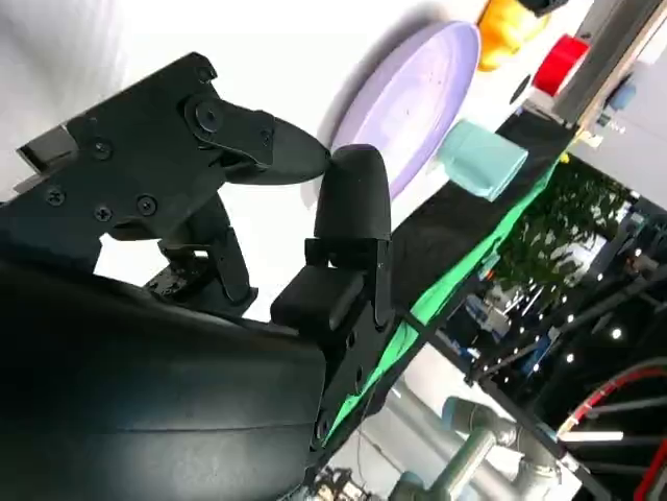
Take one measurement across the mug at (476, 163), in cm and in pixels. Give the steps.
Real span ≈ 7.9 cm
Opposite edges: (463, 188), (494, 133)
Span in pixels = √((494 − 463)² + (188 − 133)²) = 63 px
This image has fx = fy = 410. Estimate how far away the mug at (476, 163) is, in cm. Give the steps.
Distance from the camera = focal length × real span ÷ span in pixels = 410 × 7.9 ÷ 63 = 51.4 cm
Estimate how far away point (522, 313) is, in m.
4.756
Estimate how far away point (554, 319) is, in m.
4.909
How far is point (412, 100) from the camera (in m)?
0.365
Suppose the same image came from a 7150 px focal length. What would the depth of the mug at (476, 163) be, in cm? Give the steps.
Distance from the camera = focal length × real span ÷ span in pixels = 7150 × 7.9 ÷ 63 = 896.6 cm
